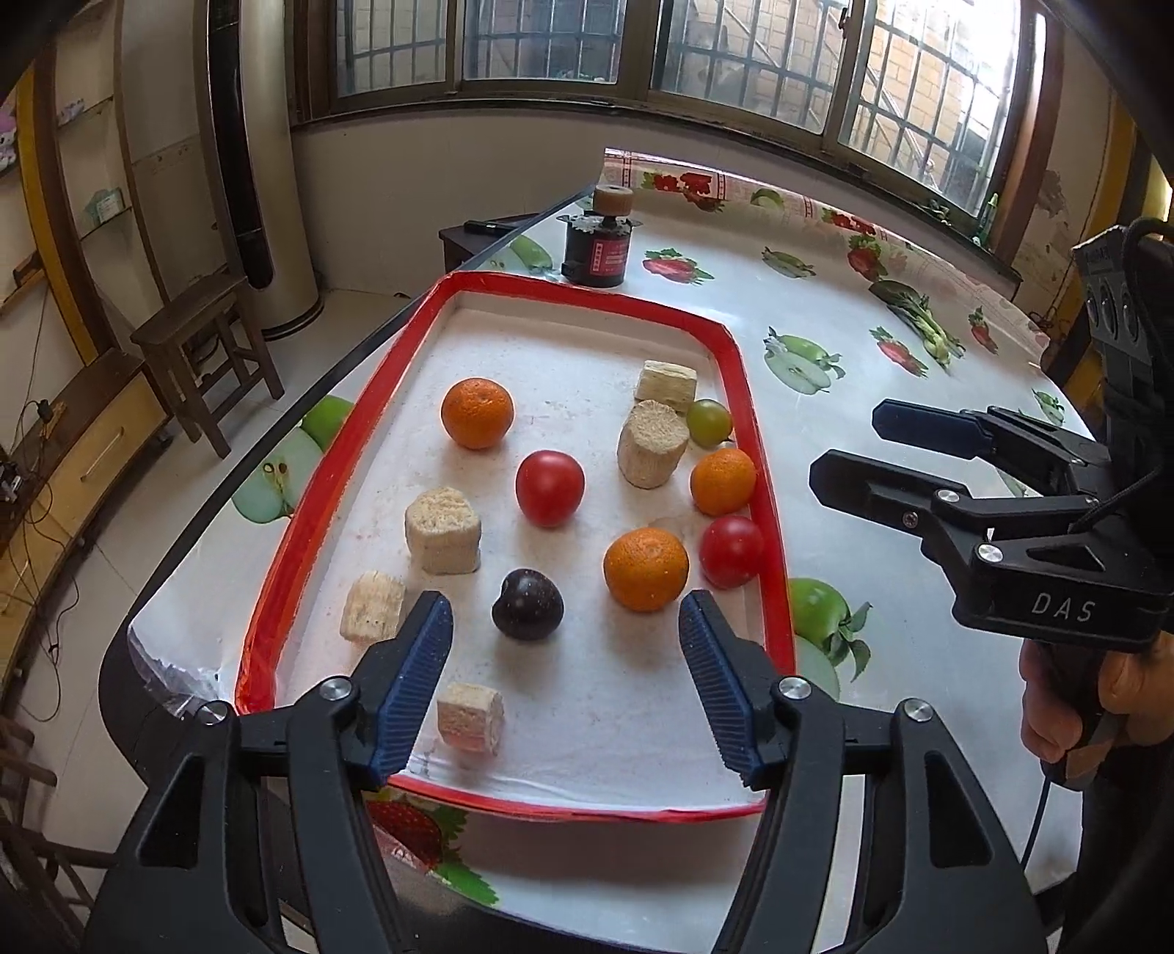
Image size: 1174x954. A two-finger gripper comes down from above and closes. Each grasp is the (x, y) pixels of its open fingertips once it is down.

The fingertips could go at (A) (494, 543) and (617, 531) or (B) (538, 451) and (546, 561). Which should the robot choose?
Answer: B

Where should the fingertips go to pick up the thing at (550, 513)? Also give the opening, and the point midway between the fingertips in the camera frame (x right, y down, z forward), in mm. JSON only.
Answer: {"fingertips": [[492, 494], [604, 509]], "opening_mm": 53, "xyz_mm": [-7, 9, 210]}

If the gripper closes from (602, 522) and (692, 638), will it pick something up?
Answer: Yes

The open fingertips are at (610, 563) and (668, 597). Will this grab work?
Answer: No

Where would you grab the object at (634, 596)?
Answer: [[582, 548], [696, 612]]

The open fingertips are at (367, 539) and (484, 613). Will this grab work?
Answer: No

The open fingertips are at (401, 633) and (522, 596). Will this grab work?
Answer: No

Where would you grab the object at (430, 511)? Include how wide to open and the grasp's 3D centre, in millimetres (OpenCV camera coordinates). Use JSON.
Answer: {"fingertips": [[387, 553], [501, 529]], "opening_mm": 51, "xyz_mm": [-52, 26, 190]}

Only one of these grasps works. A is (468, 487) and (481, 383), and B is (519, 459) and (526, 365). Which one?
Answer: A

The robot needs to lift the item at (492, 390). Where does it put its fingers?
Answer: [[408, 444], [547, 419]]

